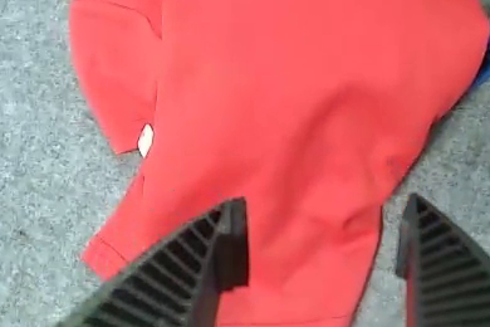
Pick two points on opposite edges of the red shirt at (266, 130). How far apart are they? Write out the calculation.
Physical size ≈ 20.3 cm
Opposite edges: (70, 31), (391, 193)
Apparent size = sqrt((391 - 70)^2 + (193 - 31)^2) = 360 px
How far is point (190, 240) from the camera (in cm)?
11.7
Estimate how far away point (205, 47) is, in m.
0.267
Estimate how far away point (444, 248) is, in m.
0.110
